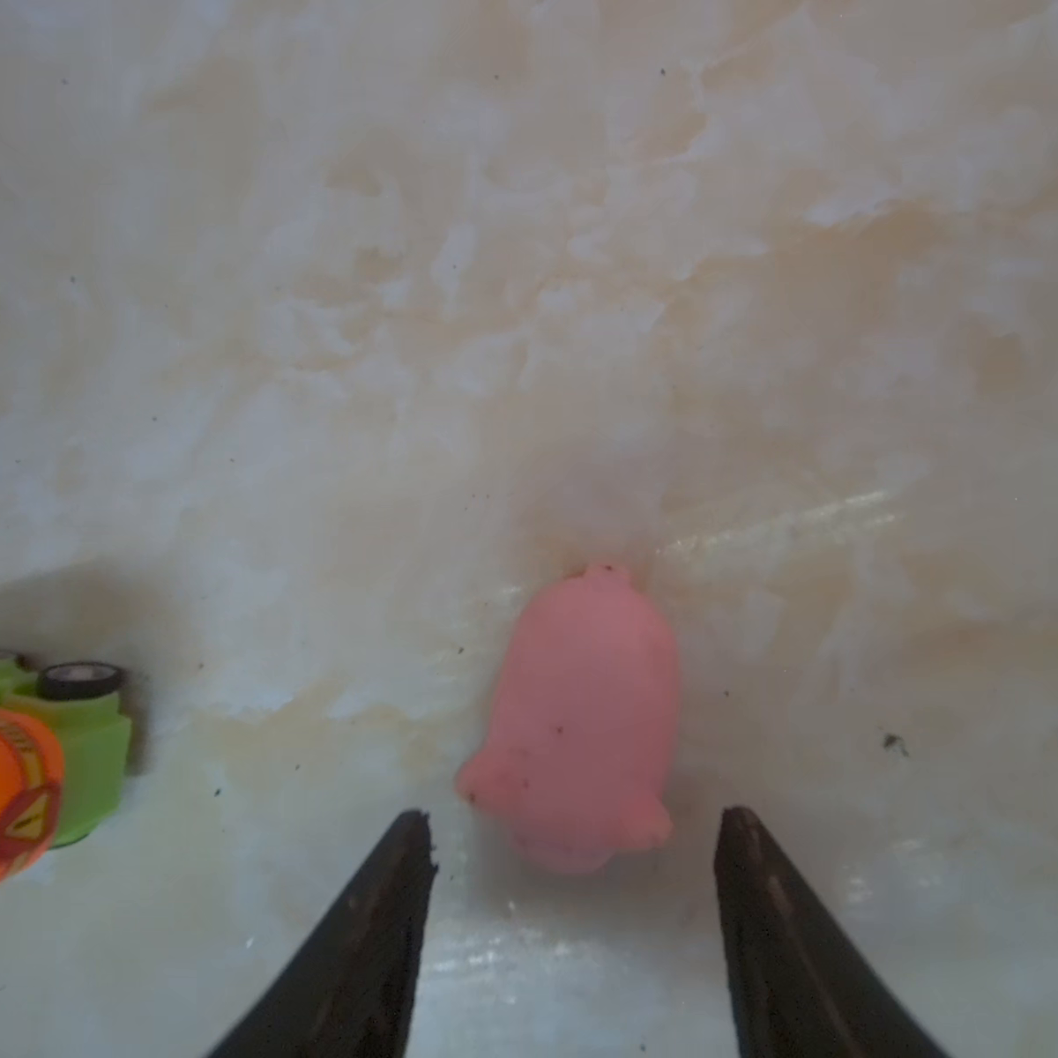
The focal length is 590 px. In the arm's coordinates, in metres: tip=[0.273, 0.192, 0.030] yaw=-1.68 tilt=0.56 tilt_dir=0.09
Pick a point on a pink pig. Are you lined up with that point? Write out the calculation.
Pink pig: pixel (566, 773)
Spot straight below the gripper: (564, 840)
Gap right in the image ≈ 0.001 m
Gap up in the image ≈ 0.011 m
Image right, in the arm's axes = (cos(yaw), sin(yaw)) = (cos(-1.68), sin(-1.68)) = (-0.109, -0.994)
Image up, in the arm's axes = (-sin(yaw), cos(yaw)) = (0.994, -0.109)
Move = gap right × image right + gap up × image up = 0.001 × (-0.109, -0.994) + 0.011 × (0.994, -0.109) = (0.011, -0.002) m
New position = tip + move = (0.273, 0.192) + (0.011, -0.002) = (0.284, 0.190) m
Distance to move = √(0.011² + (-0.002)²) = 0.011 m
Lined up (within 0.02 m)? 0.011 < 0.02, so yes
